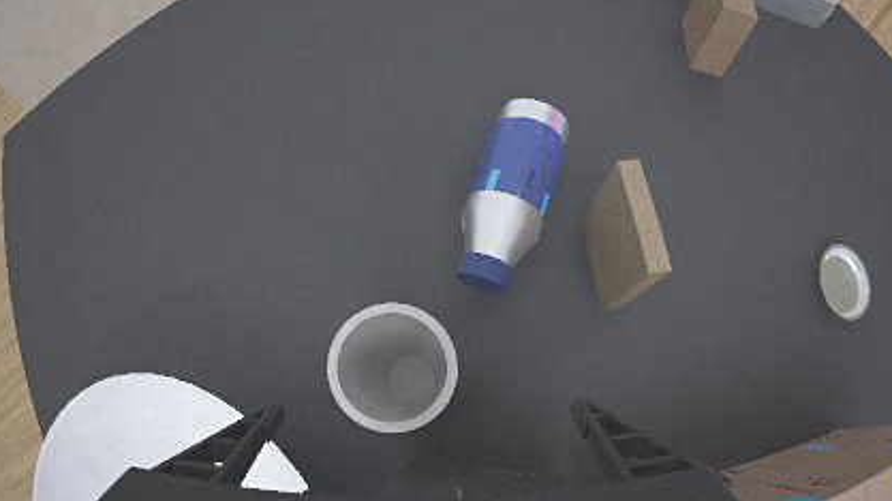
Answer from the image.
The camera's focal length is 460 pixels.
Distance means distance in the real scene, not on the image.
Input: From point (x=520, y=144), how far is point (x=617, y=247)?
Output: approximately 3.3 inches
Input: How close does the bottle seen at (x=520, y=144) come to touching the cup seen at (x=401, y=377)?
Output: approximately 1.5 inches
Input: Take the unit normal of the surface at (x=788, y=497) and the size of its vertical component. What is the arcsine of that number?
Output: approximately 0 deg
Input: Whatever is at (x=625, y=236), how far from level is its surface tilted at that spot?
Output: approximately 90 deg
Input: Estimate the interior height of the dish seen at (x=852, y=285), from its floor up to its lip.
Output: approximately 0.3 inches
